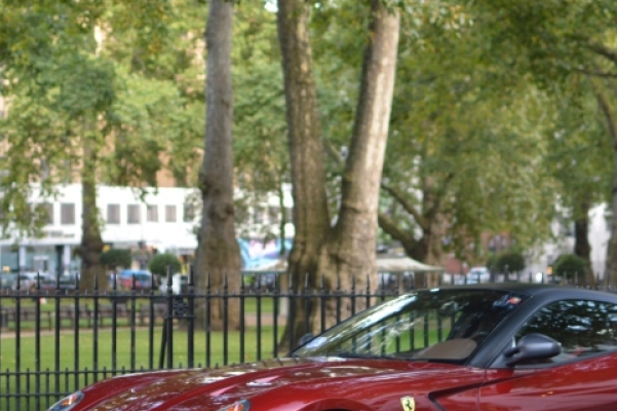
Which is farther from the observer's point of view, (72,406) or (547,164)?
(547,164)

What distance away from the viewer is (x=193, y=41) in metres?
51.9

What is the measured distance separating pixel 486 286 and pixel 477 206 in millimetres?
47404

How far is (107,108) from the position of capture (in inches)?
1740

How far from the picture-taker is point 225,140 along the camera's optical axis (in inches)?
1214

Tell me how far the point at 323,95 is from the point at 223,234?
57.4 feet

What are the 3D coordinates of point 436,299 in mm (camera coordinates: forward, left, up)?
(9030, -771, -565)

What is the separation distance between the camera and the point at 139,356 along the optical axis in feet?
67.7

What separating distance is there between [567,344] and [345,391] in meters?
1.58

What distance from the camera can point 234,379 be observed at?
7964mm

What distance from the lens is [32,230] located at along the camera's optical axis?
174 ft

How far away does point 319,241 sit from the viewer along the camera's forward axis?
81.4 ft

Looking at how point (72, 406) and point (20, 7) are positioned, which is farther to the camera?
point (20, 7)

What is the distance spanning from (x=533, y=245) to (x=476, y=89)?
75.0 ft

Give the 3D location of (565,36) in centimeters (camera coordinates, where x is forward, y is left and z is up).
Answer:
(3445, -588, 388)

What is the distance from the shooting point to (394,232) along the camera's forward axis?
192ft

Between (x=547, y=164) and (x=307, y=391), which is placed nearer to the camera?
(x=307, y=391)

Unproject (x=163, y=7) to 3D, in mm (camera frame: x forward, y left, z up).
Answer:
(32614, 3172, 4331)

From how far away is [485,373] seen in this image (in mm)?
8125

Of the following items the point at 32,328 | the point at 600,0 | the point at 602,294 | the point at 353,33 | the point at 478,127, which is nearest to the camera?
the point at 602,294

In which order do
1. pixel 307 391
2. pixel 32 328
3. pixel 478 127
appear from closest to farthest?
pixel 307 391 < pixel 32 328 < pixel 478 127

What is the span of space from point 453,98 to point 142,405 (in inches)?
1401

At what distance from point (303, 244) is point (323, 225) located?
467 mm
